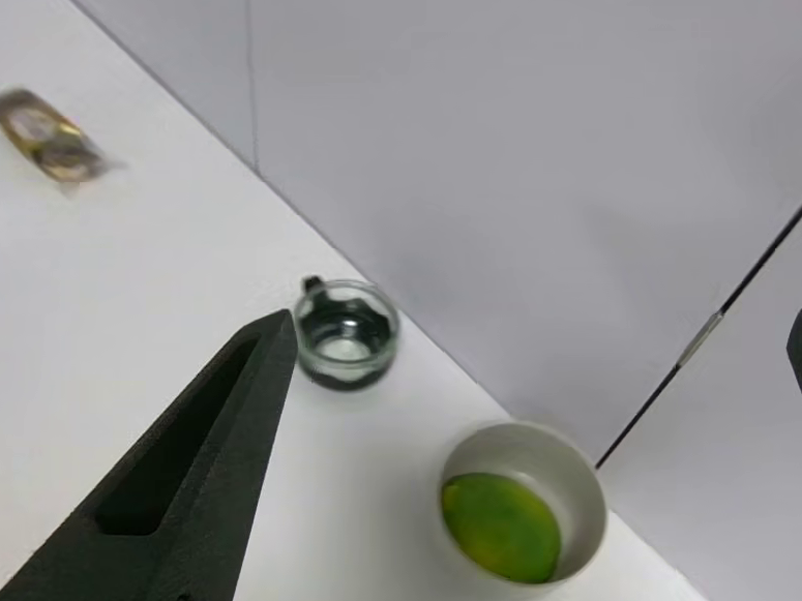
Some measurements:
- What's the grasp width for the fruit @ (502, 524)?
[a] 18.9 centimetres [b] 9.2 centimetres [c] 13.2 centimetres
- b
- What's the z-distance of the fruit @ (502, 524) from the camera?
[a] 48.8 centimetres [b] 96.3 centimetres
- a
